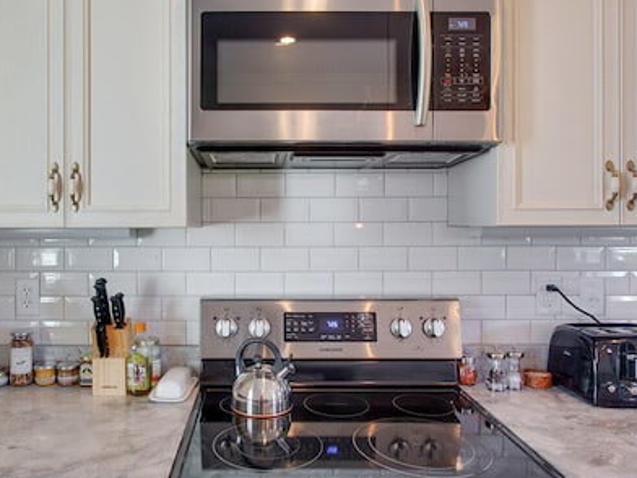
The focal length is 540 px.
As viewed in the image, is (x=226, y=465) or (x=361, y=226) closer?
(x=226, y=465)

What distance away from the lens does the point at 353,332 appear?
1.70 meters

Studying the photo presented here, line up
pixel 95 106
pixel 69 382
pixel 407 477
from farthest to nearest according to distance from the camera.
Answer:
pixel 69 382
pixel 95 106
pixel 407 477

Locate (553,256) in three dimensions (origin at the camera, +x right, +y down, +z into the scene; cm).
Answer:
(76, 5, 189)

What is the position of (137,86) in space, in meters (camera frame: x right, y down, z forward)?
(-0.48, -0.40, 1.37)

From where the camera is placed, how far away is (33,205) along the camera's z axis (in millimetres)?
1352

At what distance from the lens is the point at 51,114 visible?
4.41 feet

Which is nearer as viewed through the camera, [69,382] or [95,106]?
[95,106]

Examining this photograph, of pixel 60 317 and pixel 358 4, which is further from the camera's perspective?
pixel 60 317

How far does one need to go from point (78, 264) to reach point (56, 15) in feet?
2.53

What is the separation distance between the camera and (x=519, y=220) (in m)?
1.51

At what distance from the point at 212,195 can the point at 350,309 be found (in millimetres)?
575

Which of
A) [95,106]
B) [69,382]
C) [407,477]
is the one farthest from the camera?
[69,382]

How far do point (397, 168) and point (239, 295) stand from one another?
26.2 inches

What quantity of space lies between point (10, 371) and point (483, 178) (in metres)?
1.54

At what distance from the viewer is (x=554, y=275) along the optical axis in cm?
189

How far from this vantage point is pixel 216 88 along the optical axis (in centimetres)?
132

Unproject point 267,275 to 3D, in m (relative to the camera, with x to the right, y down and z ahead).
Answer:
(-0.17, 0.12, 1.77)

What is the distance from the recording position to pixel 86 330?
1.71 m

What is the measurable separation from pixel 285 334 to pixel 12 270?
3.02 ft

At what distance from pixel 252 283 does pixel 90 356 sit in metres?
0.56

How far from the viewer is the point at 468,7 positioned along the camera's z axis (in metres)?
1.41

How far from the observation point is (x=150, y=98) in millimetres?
1376
